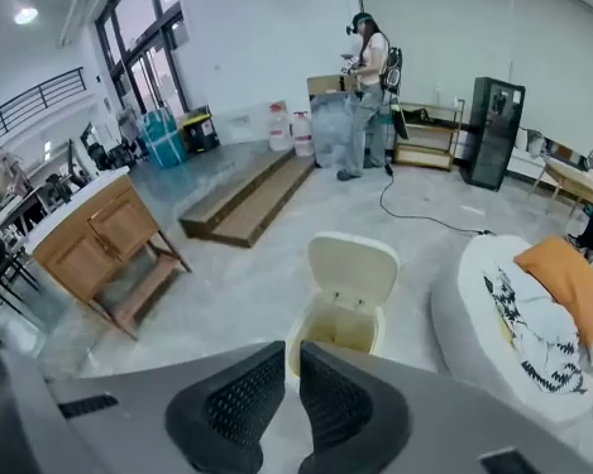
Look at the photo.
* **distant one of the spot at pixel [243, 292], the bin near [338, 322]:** the spot at pixel [243, 292]
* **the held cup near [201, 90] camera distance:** not in this picture
